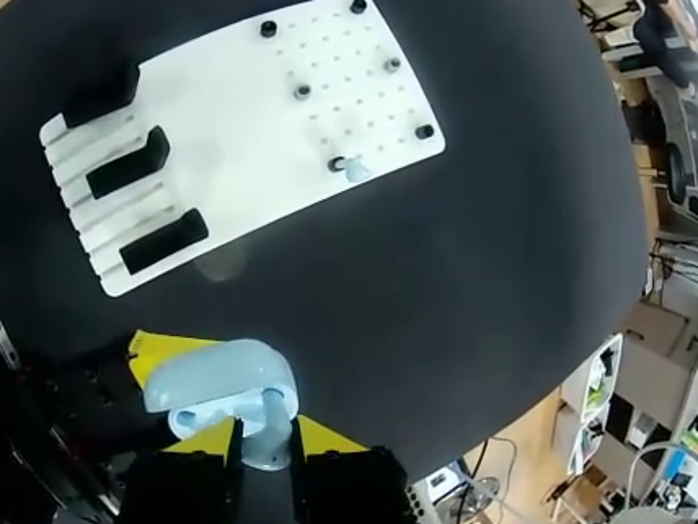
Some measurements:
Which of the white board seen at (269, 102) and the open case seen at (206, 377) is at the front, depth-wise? The open case
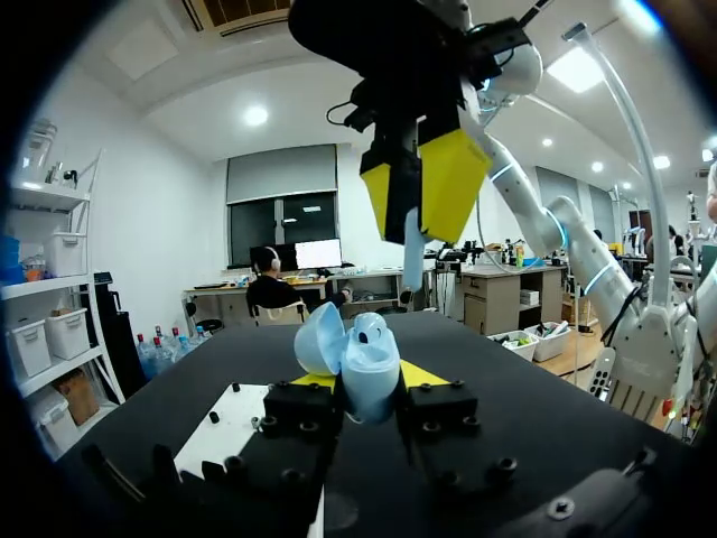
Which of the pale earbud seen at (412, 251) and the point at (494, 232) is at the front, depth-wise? The pale earbud seen at (412, 251)
